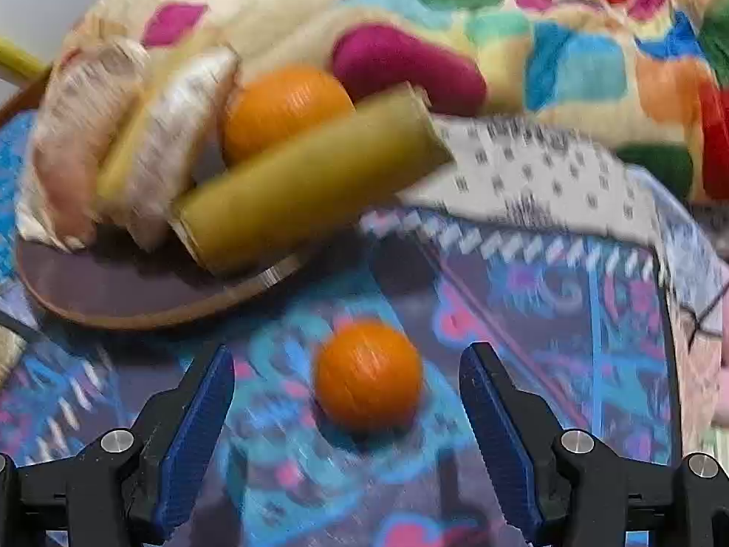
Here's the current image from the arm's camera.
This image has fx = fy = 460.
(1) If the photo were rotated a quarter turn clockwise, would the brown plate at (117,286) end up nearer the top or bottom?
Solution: top
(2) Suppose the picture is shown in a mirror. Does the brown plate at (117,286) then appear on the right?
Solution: yes
